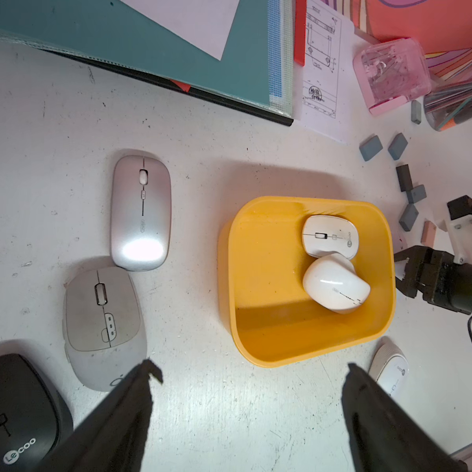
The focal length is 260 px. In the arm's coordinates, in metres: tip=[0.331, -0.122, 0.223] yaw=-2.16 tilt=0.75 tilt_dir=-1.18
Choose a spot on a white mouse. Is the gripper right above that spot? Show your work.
White mouse: at (102, 327)
Going straight down, the gripper lands at: (155, 307)
Error right in the picture ≈ -0.049 m
Error up in the picture ≈ -0.008 m
Picture right, in the arm's axes = (cos(yaw), sin(yaw)) = (cos(-2.16), sin(-2.16)) = (-0.556, -0.831)
Picture up, in the arm's axes = (-sin(yaw), cos(yaw)) = (0.831, -0.556)
Move = error right × picture right + error up × picture up = -0.049 × (-0.556, -0.831) + (-0.008) × (0.831, -0.556) = (0.021, 0.045) m
New position = tip + move = (0.331, -0.122) + (0.021, 0.045) = (0.352, -0.077) m
Length of the move = √(0.021² + 0.045²) = 0.050 m
Lined up (within 0.02 m)? 0.050 ≥ 0.02, so no
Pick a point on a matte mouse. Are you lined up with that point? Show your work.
Matte mouse: at (141, 187)
Going straight down, the gripper lands at: (155, 307)
Error right in the picture ≈ -0.022 m
Error up in the picture ≈ 0.114 m
Picture right, in the arm's axes = (cos(yaw), sin(yaw)) = (cos(-2.16), sin(-2.16)) = (-0.556, -0.831)
Picture up, in the arm's axes = (-sin(yaw), cos(yaw)) = (0.831, -0.556)
Move = error right × picture right + error up × picture up = -0.022 × (-0.556, -0.831) + 0.114 × (0.831, -0.556) = (0.107, -0.045) m
New position = tip + move = (0.331, -0.122) + (0.107, -0.045) = (0.438, -0.167) m
Length of the move = √(0.107² + (-0.045)²) = 0.116 m
Lined up (within 0.02 m)? 0.116 ≥ 0.02, so no
